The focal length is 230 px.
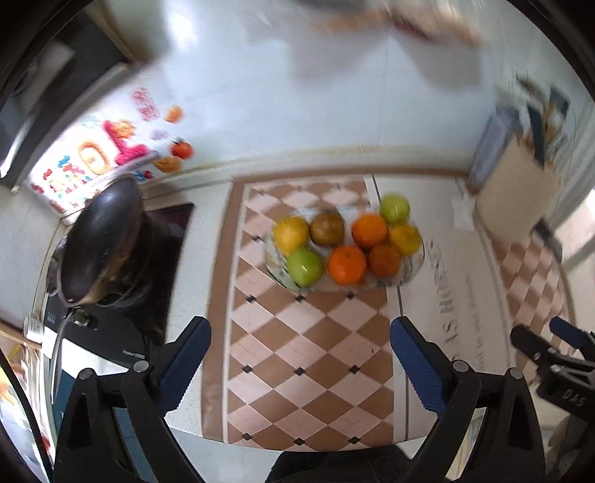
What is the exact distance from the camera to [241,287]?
15.26 inches

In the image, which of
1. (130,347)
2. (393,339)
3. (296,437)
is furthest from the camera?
(130,347)

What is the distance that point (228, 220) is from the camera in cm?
46.2

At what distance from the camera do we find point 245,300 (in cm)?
37.6

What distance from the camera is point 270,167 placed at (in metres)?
0.495

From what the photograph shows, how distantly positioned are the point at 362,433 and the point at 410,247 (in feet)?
0.978

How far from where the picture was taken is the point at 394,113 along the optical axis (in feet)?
1.205

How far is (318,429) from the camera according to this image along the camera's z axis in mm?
264

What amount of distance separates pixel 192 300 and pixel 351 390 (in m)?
0.315

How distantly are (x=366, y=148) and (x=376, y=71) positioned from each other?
188 mm

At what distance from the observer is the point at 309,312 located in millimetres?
354

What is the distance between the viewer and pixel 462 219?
0.382m

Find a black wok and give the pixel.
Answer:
(100,238)

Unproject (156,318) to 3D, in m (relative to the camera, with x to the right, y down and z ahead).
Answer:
(-0.281, 0.130, 0.371)

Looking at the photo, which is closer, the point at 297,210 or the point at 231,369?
the point at 231,369

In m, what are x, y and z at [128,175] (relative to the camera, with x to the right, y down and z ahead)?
(-0.365, -0.165, 0.367)

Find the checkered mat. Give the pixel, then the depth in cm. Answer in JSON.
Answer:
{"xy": [305, 349], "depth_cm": 32.7}

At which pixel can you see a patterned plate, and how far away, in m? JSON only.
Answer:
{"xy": [279, 273], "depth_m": 0.368}

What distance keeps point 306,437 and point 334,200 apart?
433 mm

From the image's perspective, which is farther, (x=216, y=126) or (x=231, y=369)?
(x=216, y=126)
